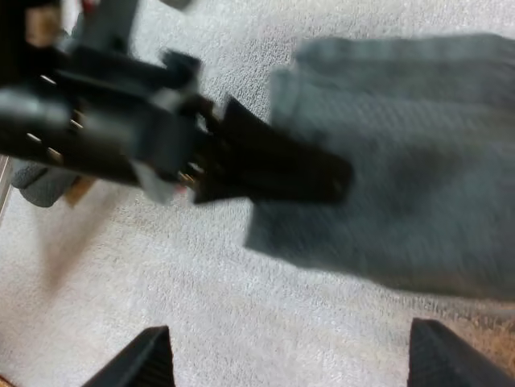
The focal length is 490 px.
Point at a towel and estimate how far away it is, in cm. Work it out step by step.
Position in the image: (402, 185)
Edges: (379, 39), (379, 284)
Span in the image = 284 - 39 = 245 px
Actual span ≈ 16.9 cm
Depth = focal length · actual span / span in the image = 490 · 16.9 / 245 = 33.8 cm
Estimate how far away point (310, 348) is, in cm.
33.9
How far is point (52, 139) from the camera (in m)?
0.222
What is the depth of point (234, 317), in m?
0.377
